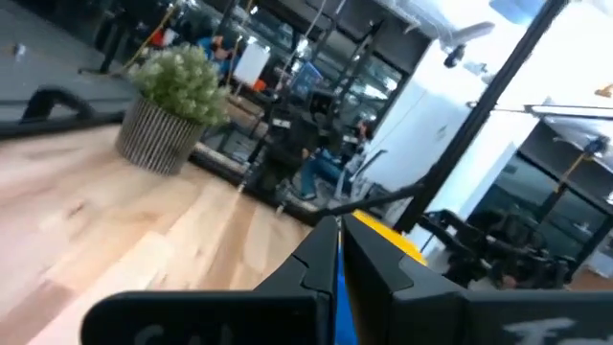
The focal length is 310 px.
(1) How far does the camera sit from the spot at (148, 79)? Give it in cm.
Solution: 53.4 cm
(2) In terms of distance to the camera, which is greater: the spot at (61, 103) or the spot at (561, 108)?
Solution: the spot at (561, 108)
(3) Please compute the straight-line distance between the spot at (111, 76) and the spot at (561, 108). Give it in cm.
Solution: 567.0 cm
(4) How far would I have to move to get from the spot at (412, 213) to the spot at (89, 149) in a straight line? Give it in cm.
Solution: 71.2 cm
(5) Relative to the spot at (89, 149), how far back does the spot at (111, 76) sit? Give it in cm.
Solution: 394.5 cm
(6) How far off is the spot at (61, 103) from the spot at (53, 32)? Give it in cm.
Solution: 539.8 cm
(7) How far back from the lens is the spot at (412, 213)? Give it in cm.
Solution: 80.0 cm
